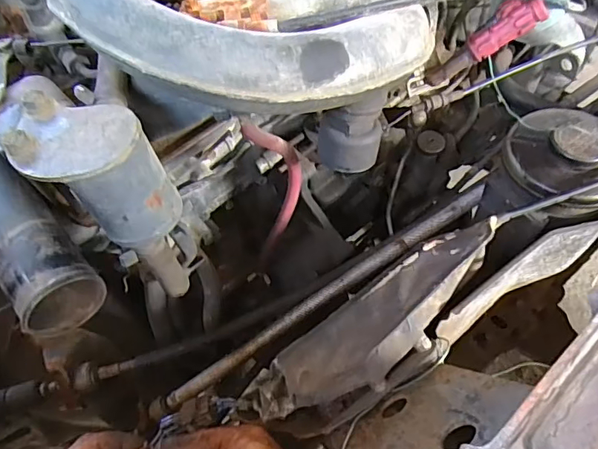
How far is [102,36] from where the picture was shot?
294 millimetres

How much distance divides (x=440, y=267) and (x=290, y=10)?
0.237 m

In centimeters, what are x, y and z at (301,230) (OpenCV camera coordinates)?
(0.3, 0.7, 55.7)

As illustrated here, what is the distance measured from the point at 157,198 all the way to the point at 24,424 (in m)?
0.510

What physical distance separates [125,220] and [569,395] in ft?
0.913

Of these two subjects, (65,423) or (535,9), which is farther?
(65,423)

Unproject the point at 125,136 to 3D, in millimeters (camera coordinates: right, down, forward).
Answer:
(-111, -56, 305)

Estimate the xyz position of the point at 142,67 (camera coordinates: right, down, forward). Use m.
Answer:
(-0.096, -0.096, 0.294)

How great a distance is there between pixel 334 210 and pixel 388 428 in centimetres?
30.4

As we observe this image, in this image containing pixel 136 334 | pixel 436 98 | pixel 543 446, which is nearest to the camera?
pixel 543 446

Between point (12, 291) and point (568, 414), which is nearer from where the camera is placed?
point (568, 414)

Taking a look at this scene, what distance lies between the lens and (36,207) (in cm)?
40.5

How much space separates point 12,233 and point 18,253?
1.8 cm

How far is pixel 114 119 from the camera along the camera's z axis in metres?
0.314

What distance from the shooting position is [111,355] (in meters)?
0.533

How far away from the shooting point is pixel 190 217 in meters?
0.552

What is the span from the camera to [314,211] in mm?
558

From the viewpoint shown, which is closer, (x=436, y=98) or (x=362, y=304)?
(x=362, y=304)

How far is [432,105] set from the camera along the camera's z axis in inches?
19.36

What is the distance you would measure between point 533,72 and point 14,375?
77.0cm

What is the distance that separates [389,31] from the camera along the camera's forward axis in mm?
333

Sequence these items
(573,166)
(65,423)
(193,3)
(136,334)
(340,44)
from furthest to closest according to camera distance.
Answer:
1. (65,423)
2. (136,334)
3. (573,166)
4. (193,3)
5. (340,44)

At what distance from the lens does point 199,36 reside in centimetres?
29.0
